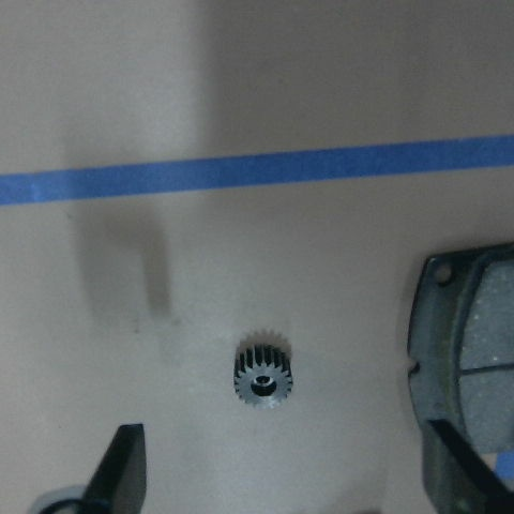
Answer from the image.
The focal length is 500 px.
Q: In this picture, how far from the camera is the gear at (261, 373)? I need it in m. Digits only.
A: 0.178
Q: how much left or right till im lined up with the gear at (261, 373)
I need it in m. Digits only. Positive means right.
A: -0.006
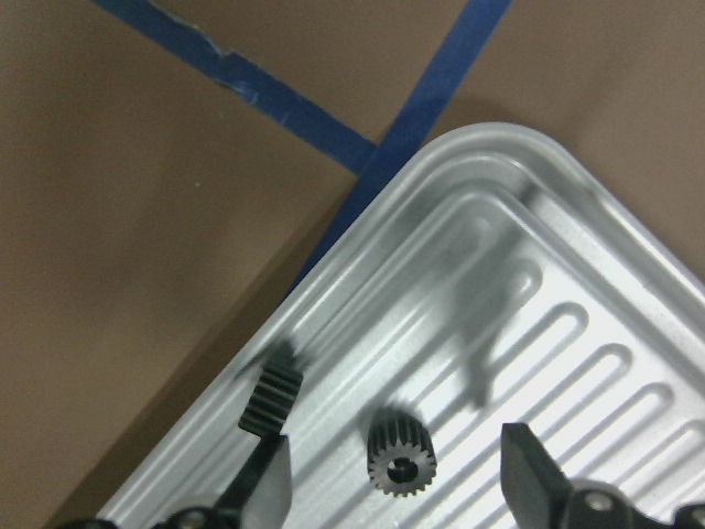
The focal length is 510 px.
Q: In this picture, how far from the camera is the small dark bearing gear at (403, 467)? I need it in m. Digits only.
A: 0.162
Q: how much left or right till im lined up with the small dark bearing gear at (403, 467)
I need it in m. Digits only. Use signs: + is right.
A: 0.004
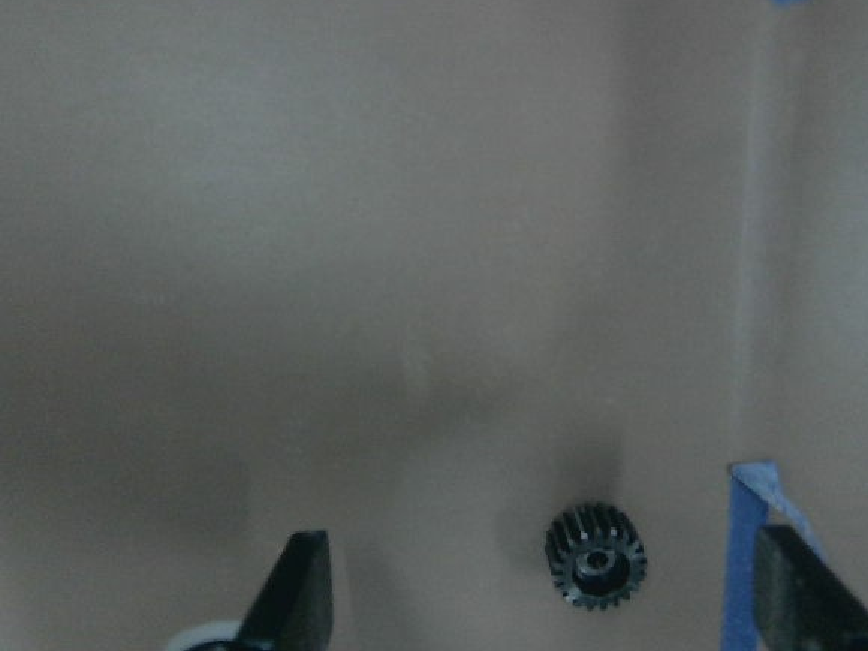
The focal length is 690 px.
Q: In this picture, how far from the camera is the gear at (597, 558)? I need it in m. Digits only.
A: 0.163
Q: how much left or right till im lined up with the gear at (597, 558)
I need it in m. Digits only. Count right as positive.
A: 0.015
